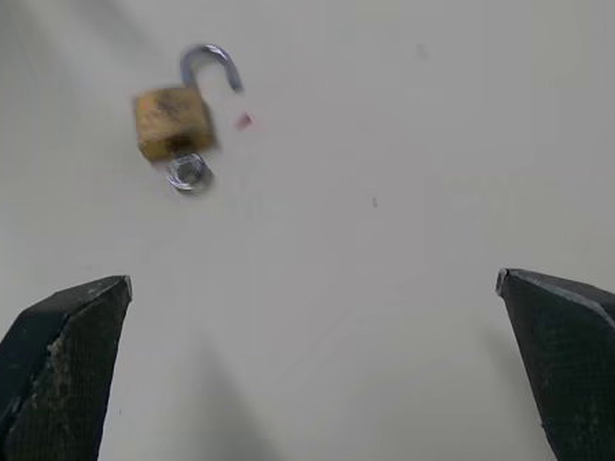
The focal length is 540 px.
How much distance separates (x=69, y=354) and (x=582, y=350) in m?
0.072

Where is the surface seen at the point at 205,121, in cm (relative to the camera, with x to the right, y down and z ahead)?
(-3.5, -3.7, 18.3)

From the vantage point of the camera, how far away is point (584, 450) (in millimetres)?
79

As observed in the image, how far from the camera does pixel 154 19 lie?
21.9cm

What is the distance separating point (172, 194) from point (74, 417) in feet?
0.365

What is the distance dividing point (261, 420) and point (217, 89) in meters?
0.121

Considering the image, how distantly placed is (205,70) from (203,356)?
0.372 feet

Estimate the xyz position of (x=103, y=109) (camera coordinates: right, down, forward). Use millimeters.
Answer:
(-75, -45, 194)

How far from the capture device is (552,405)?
8.7 centimetres

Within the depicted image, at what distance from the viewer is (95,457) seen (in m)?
0.079

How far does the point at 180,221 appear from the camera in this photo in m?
0.169

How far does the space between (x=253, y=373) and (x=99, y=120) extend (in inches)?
4.40

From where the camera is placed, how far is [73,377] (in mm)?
71

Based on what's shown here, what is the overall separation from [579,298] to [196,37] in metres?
0.178

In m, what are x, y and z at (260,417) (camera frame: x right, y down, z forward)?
(-0.012, 0.048, 0.135)

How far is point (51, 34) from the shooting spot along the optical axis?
21.6 cm

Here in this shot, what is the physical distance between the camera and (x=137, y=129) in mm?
179

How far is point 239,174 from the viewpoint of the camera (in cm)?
17.9
